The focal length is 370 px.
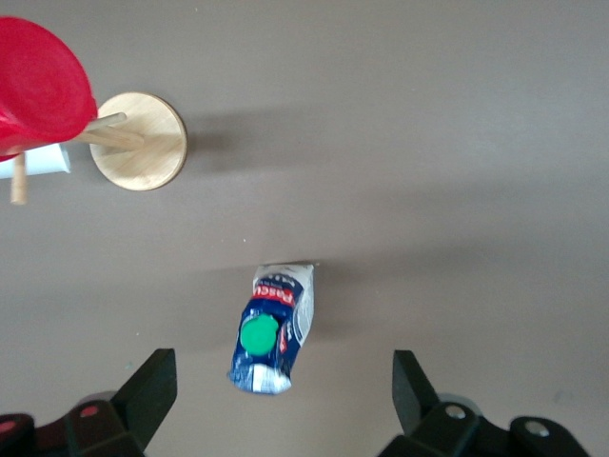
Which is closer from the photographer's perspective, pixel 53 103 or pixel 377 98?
pixel 53 103

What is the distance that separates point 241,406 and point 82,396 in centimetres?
23.7

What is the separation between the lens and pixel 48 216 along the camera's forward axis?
1.649ft

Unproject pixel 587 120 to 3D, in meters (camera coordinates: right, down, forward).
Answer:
(0.362, -0.145, 0.473)

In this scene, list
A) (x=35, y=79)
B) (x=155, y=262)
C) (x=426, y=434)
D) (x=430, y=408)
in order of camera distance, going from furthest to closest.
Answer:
1. (x=155, y=262)
2. (x=35, y=79)
3. (x=430, y=408)
4. (x=426, y=434)

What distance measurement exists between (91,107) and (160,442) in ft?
1.708

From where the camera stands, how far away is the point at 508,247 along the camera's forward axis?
50.1 centimetres

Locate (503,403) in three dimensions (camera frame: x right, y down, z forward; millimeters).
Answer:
(289, 251, 538)

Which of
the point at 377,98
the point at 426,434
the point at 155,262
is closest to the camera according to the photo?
the point at 426,434

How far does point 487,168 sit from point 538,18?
7.52 inches

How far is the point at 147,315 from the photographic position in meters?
0.524

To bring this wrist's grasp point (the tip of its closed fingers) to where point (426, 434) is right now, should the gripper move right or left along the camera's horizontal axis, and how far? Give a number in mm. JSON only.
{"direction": "right", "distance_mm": 41}

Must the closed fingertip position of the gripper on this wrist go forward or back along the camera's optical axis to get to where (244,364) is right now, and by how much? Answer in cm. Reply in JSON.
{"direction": "forward", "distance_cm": 16.2}

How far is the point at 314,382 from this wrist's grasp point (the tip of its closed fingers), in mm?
405

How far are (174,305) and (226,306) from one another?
7.5 centimetres

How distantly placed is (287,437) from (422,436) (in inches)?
20.90

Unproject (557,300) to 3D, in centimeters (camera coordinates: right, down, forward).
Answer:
(34.9, 9.5, 51.2)

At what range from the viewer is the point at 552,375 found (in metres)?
0.530

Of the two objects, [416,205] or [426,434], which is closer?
[426,434]

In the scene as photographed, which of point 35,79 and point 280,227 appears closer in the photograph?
point 35,79

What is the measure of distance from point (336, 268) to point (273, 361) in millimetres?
207

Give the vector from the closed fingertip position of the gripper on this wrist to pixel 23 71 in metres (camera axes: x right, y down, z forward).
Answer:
(-0.142, -0.148, 0.031)

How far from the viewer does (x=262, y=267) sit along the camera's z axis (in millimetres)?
506

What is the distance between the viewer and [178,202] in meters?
0.498

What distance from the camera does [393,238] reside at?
0.501m

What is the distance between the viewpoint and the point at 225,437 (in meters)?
0.553

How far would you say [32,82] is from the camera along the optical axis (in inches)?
7.86
